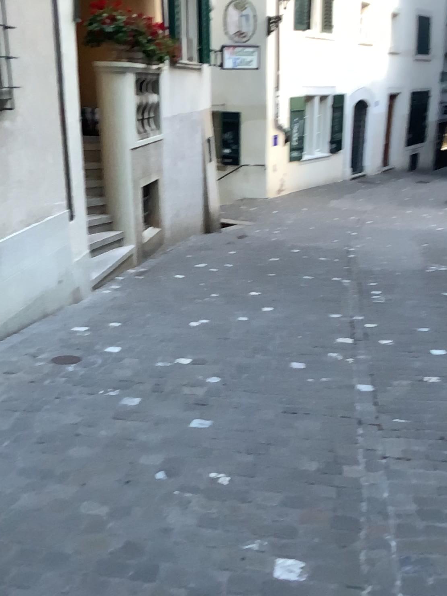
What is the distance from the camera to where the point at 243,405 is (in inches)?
136

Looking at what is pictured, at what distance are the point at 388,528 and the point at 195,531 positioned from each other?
693 millimetres

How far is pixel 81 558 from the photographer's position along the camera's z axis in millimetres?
2069

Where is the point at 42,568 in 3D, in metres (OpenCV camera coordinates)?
(-0.56, 0.83, 2.02)

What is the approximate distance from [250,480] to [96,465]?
64 centimetres

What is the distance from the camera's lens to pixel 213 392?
11.8 feet

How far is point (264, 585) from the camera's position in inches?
78.0

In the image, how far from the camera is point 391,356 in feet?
14.3

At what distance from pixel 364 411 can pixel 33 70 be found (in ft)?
11.2

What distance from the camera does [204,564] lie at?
81.5 inches

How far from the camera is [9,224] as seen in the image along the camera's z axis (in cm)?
431

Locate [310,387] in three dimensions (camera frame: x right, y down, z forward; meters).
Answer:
(0.51, 0.52, 3.78)

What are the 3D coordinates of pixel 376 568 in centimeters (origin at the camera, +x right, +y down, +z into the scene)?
(50, 87, 209)

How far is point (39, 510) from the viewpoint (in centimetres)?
234

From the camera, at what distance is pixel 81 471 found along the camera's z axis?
8.66 ft
